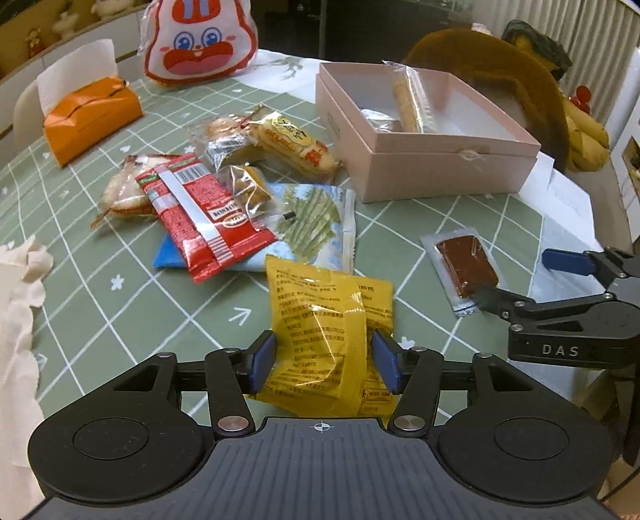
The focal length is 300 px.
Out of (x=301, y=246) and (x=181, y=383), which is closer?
(x=181, y=383)

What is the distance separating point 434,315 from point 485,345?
45 millimetres

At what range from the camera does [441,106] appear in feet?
1.24

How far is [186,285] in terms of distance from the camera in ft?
0.66

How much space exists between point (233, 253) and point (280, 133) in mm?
118

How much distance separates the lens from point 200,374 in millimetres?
86

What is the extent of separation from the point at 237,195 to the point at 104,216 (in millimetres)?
134

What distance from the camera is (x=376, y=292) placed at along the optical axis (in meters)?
0.17

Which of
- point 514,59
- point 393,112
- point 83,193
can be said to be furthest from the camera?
point 514,59

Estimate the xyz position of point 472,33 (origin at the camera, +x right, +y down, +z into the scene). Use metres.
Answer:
(0.398, -0.602, 0.532)

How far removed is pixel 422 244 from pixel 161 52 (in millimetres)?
505

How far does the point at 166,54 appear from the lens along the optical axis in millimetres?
361

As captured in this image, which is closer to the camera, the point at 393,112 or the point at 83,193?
the point at 83,193

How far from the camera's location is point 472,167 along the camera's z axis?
0.24 meters

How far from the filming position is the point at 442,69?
2.009ft

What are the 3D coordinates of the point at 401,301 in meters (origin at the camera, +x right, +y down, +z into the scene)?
(0.055, 0.026, 0.199)

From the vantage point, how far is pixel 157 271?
0.20 meters

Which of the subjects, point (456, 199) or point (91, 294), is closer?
point (91, 294)

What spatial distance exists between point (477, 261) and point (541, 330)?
0.10m

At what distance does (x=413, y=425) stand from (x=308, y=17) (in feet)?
8.41

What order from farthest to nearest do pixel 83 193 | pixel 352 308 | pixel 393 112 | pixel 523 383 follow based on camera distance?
pixel 393 112
pixel 83 193
pixel 352 308
pixel 523 383

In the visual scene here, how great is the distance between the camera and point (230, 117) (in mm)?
272

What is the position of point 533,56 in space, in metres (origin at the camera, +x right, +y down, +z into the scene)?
(1.406, -1.370, 1.220)
